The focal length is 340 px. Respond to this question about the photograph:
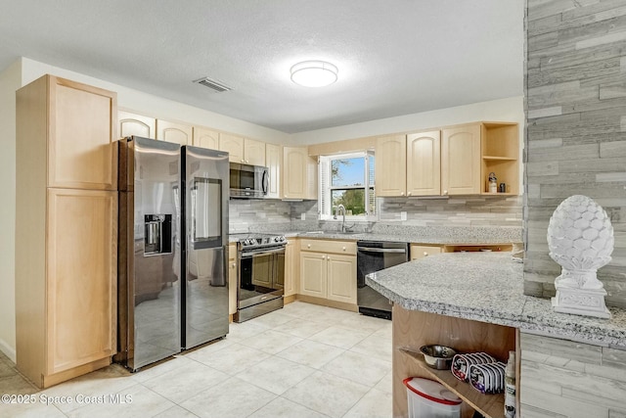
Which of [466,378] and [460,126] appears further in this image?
[460,126]

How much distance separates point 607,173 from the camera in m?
1.09

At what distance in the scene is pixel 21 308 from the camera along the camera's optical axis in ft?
8.64

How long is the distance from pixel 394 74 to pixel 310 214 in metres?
2.71

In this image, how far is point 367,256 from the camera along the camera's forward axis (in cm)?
398

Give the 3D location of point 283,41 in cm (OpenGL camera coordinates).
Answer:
(-22, 124, -250)

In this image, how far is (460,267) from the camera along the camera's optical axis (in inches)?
71.7

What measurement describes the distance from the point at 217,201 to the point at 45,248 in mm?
1346

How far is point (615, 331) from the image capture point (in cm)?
87

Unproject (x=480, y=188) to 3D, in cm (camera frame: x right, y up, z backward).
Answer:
(182, 22, -365)

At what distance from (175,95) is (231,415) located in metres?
3.11

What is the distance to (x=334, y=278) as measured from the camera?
4.25 metres

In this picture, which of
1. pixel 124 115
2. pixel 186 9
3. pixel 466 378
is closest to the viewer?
pixel 466 378

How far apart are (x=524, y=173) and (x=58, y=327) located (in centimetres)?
298

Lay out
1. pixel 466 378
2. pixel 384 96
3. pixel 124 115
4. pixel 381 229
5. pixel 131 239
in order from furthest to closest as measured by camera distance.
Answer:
1. pixel 381 229
2. pixel 384 96
3. pixel 124 115
4. pixel 131 239
5. pixel 466 378

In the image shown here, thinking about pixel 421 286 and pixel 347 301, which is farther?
pixel 347 301

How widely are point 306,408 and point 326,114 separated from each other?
11.0 ft

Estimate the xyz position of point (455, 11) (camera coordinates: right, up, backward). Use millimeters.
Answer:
(896, 1244, -2121)

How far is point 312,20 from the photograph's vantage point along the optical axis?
7.27ft

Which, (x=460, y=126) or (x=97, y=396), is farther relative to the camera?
(x=460, y=126)

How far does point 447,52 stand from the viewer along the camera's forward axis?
267 cm

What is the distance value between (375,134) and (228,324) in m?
3.05

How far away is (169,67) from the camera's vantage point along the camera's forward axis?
2932 millimetres
